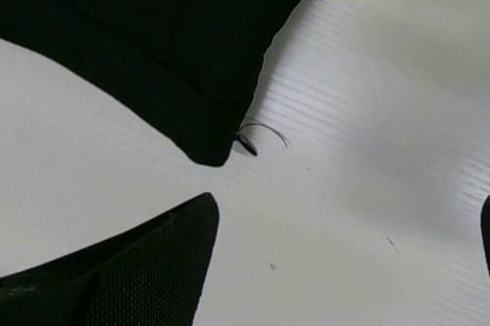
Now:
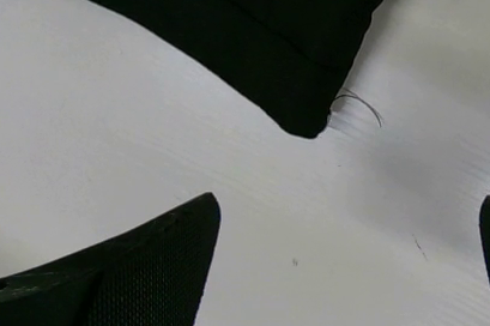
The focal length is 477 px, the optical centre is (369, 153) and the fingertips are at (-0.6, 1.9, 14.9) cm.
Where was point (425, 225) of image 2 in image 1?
[396, 222]
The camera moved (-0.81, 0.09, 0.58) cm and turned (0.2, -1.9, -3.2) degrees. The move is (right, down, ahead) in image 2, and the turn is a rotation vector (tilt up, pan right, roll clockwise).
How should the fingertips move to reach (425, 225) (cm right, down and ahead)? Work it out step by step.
In image 1: (396, 222)
Lens distortion: small
Without the rotation = (396, 222) rotated by (-0.2, 1.9, 3.2) degrees = (408, 226)
Parallax in x = 408 − 425 = -17 px
Pixels from centre = 408 − 369 = 39 px
Depth = (focal length × move right − pixels from centre × move ahead) / parallax = (477 × (-0.81) − 39 × 0.58) / (-17) = (-386.37 − 22.62) / (-17) = -408.99 / (-17) = 24.1 cm
Right of the camera = (x − centre x) × depth / focal length = (425 − 369) × 24.1 / 477 = 2.8 cm
Down from the camera = (y − centre y) × depth / focal length = (225 − 153) × 24.1 / 477 = 3.6 cm
From the fingertips = (right, down, depth) − fingertips = (2.8, 3.6, 24.1) − (-0.6, 1.9, 14.9) = (3.4, 1.7, 9.2) cm
Is that point where the fingertips would close? no
